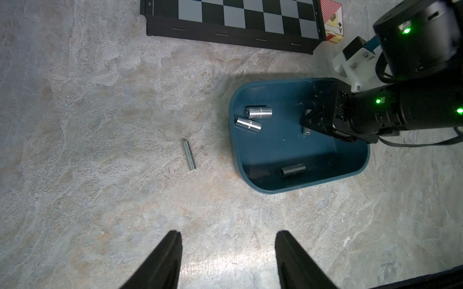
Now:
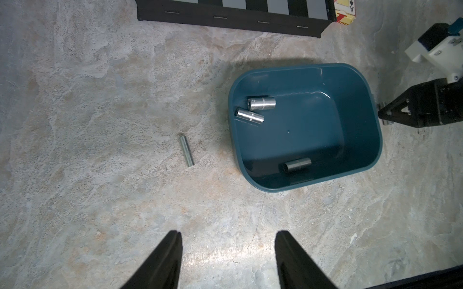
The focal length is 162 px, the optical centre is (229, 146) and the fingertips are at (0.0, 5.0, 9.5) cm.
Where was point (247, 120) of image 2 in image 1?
[246, 128]
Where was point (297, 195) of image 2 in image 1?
[293, 199]
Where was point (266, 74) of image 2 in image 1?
[264, 86]
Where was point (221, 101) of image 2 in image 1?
[222, 109]
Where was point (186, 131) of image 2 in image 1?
[188, 136]
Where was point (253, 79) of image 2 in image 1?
[252, 90]
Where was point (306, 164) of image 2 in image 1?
[301, 170]
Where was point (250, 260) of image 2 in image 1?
[248, 262]
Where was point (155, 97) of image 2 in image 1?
[161, 104]
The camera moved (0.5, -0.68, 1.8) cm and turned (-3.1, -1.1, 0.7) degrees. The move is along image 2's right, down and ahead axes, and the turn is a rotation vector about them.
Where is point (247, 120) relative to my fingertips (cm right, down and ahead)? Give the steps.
Match in image 1: (246, 128)
Lens distortion: small
Corrected for the turn = (246, 128) rotated by (3.1, 1.1, -0.7) degrees = (249, 119)
Disparity in x = 249 - 247 = 2 px, too small to triangulate
Depth by eye: about 28.6 cm
Right of the camera: about 3.3 cm
Down from the camera: about -4.2 cm
Offset = (right, down, depth) - fingertips = (3.3, -4.2, 28.6) - (0.0, 5.0, 9.5) = (3.3, -9.2, 19.1) cm
Would closing now pinch that exact spot? no
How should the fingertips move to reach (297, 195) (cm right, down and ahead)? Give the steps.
Match in image 1: (293, 199)
Lens distortion: small
Corrected for the turn = (293, 199) rotated by (3.1, 1.1, -0.7) degrees = (296, 189)
Disparity in y = 189 - 195 = -6 px, too small to triangulate
Depth by eye: about 28.9 cm
Right of the camera: about 12.3 cm
Down from the camera: about 8.2 cm
Offset = (right, down, depth) - fingertips = (12.3, 8.2, 28.9) - (0.0, 5.0, 9.5) = (12.3, 3.2, 19.4) cm
Would closing now pinch that exact spot? no
